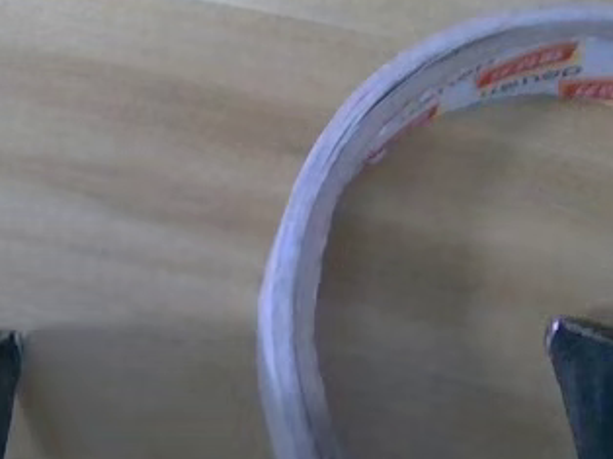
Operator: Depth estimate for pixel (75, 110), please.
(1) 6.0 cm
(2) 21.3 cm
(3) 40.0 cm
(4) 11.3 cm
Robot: (4)
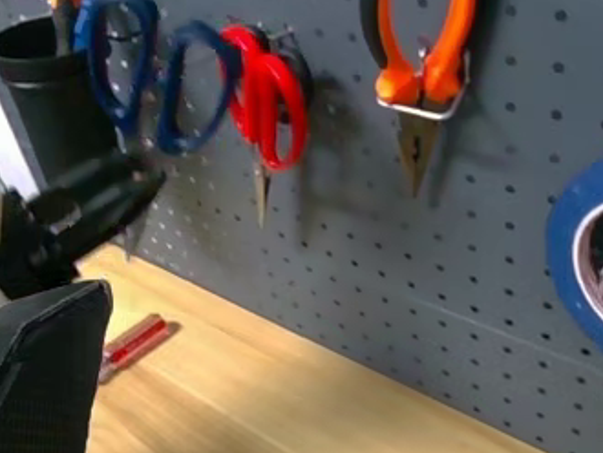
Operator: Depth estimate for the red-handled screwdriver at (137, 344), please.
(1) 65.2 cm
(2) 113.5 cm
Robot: (1)
